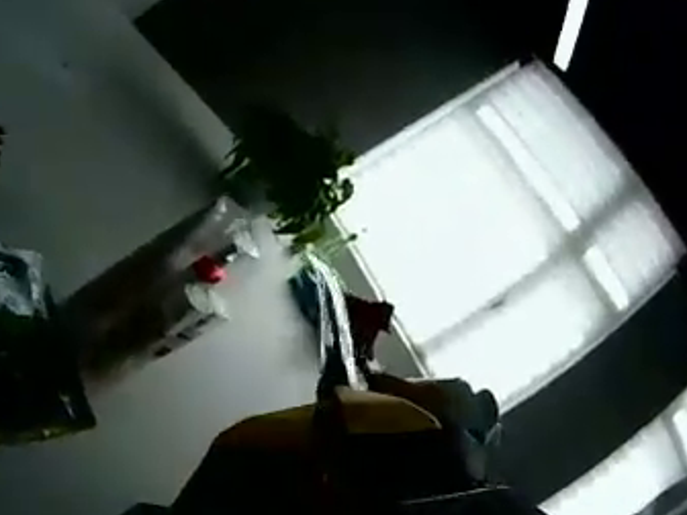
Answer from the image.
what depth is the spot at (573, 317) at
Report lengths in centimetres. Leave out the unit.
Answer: 230.1
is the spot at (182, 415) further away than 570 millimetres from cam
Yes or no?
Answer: no
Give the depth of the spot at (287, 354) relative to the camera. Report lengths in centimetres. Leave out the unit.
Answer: 86.1
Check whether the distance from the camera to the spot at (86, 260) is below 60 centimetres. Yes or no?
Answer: yes
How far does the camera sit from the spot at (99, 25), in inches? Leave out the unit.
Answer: 29.7
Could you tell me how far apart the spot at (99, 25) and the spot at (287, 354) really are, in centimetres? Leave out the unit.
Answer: 83.7
